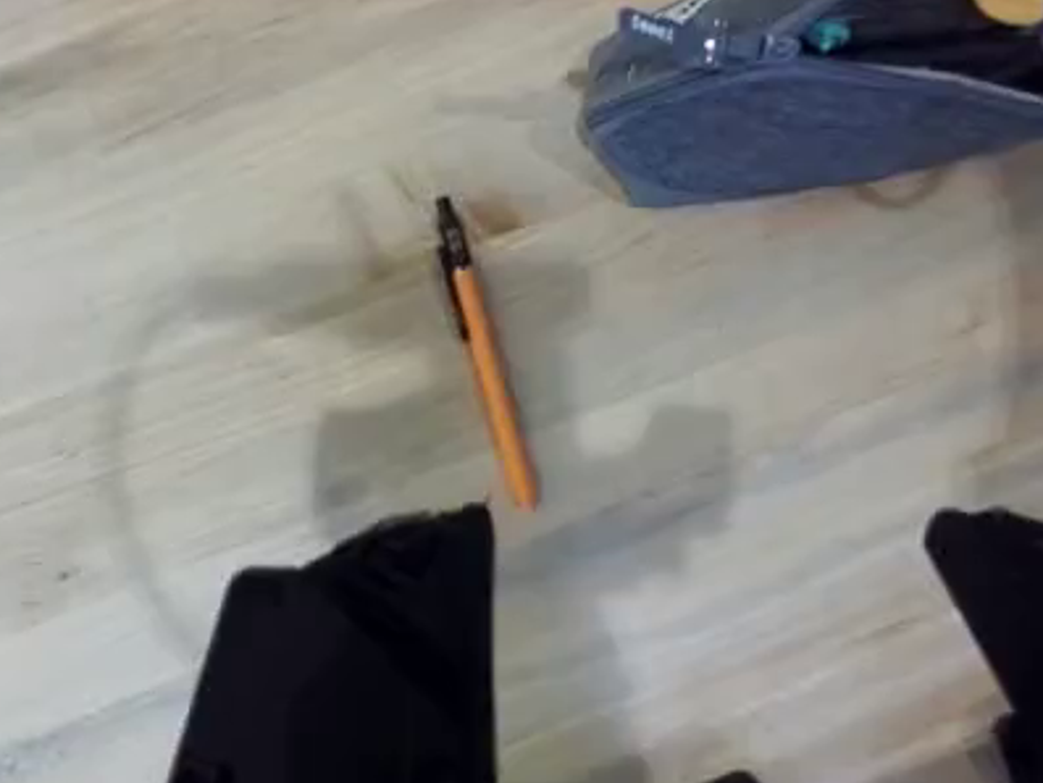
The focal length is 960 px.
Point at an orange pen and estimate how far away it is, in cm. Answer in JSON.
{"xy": [487, 358], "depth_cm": 43.6}
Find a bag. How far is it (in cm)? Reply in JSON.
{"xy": [860, 109], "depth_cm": 37.2}
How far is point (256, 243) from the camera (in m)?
0.426
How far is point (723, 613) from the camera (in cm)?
47.1
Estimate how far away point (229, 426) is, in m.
0.433
